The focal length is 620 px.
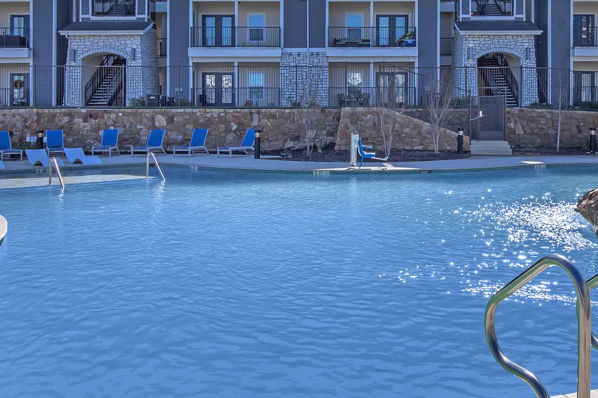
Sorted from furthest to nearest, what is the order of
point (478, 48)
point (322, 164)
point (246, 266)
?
point (478, 48), point (322, 164), point (246, 266)

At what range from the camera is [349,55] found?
28454mm

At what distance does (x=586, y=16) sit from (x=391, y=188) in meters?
20.9

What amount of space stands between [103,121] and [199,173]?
8.55 meters

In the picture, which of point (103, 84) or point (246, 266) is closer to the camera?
point (246, 266)

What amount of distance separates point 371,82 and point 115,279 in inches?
921

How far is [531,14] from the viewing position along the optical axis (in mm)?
29424

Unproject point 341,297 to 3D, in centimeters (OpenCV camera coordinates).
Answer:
(44, 95, 609)

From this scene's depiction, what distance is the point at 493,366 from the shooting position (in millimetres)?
4358

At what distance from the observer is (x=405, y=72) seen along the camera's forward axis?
23716mm

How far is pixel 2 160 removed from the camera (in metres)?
19.8

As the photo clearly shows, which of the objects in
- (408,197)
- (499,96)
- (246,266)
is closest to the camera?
(246,266)

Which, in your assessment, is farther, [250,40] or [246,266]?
[250,40]

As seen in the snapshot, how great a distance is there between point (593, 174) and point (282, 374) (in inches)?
547

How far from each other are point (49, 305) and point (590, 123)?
2156 centimetres

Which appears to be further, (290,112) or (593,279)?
(290,112)

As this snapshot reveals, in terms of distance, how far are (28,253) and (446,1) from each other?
86.8ft

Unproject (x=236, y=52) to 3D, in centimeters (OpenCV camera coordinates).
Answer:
(-280, -685, 2893)

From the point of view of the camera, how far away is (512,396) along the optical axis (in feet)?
12.7

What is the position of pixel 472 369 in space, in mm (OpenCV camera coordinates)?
(1241, 1207, 4340)

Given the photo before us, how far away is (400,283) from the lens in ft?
21.0

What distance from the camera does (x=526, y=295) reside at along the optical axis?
19.1 ft

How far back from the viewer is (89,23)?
3001cm
